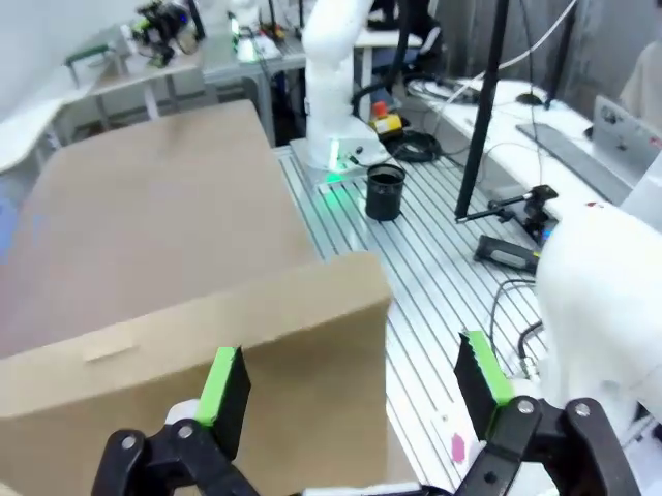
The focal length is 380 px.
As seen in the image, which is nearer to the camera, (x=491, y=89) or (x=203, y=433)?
(x=203, y=433)

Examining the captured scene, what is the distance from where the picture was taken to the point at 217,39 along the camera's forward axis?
7.057 feet

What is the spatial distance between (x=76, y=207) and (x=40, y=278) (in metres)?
0.187

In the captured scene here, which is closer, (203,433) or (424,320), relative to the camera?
(203,433)

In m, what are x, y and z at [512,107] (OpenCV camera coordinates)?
(0.601, -0.482, 1.078)

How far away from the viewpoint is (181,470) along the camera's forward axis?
8.6 centimetres

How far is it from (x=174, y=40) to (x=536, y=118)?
107.0cm

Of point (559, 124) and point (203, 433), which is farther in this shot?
point (559, 124)

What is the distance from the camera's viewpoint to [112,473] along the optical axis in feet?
0.233

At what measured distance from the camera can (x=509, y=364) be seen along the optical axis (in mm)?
552

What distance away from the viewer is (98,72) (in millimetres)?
1515

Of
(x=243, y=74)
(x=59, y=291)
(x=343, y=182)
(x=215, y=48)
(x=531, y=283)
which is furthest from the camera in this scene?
(x=215, y=48)

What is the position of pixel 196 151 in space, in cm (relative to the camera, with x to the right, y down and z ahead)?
(-28.9, -21.9, 74.9)

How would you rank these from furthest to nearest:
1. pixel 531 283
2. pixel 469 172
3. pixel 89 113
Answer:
1. pixel 89 113
2. pixel 531 283
3. pixel 469 172

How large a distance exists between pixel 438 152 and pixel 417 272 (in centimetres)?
46.4

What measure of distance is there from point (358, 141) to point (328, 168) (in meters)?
0.104

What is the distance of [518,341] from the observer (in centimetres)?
57.6

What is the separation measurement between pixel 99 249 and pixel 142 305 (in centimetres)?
16.4

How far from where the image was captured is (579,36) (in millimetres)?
2140

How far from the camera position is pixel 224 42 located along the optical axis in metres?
2.062

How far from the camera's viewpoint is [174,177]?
683 mm

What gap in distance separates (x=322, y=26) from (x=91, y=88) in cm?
132.1

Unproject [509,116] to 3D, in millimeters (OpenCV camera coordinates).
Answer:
(556, -428, 1026)
